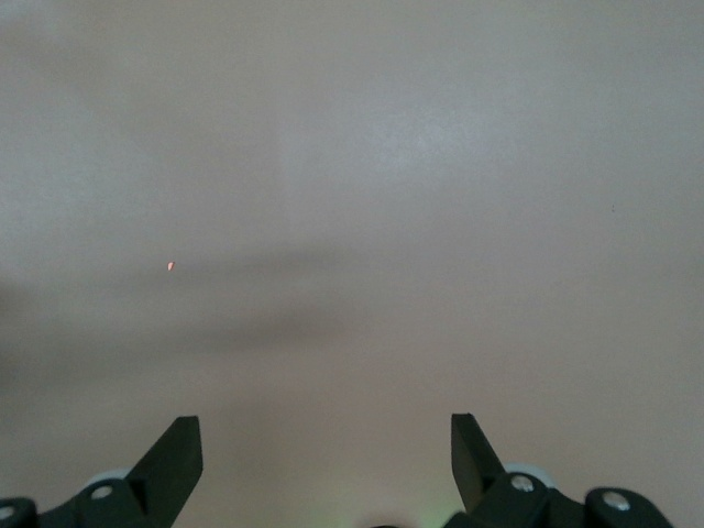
- From where the camera is, is the spot at pixel column 87, row 116 the more distant one compared to the spot at pixel column 612, row 439?
A) Yes
B) No
- B
- How far are the crumb located at column 169, row 267 and the spot at pixel column 216, row 460 from each other?
A) 0.200m
B) 0.323m
- B
- What depth does the camera see the crumb located at column 169, row 267 at?
A) 0.936m
B) 1.390m
C) 0.631m
D) 2.064m
- C
- Compute the depth of the spot at pixel column 114, row 293 in camera coordinates.
A) 0.638m
B) 1.234m
C) 2.388m
D) 0.329m
- A
- Please give distance of the spot at pixel column 612, row 439 from the spot at pixel column 87, row 116.
A) 0.935m
B) 1.507m
- A
